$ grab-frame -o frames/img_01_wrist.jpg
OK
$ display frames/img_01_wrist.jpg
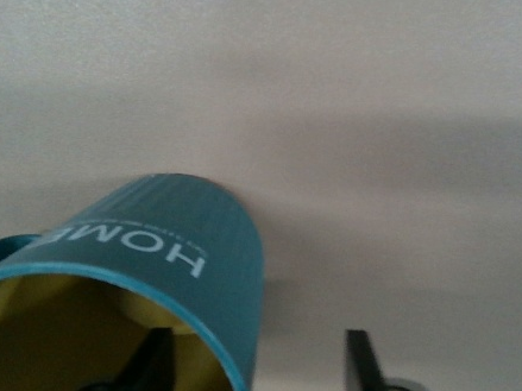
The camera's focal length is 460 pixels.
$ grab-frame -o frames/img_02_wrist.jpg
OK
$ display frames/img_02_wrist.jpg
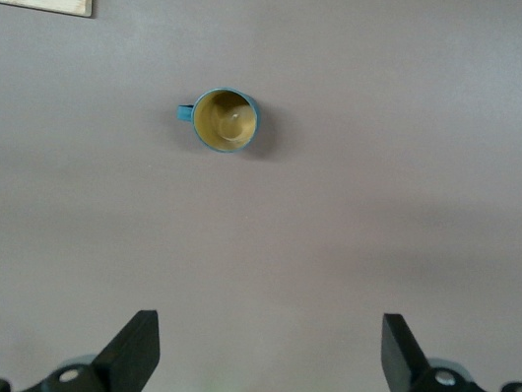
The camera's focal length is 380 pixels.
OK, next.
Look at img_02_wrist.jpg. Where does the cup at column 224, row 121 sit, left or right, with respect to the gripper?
Left
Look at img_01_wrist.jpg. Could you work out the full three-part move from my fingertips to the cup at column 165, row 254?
Left by 2.3cm; up by 4.6cm; back by 3.9cm
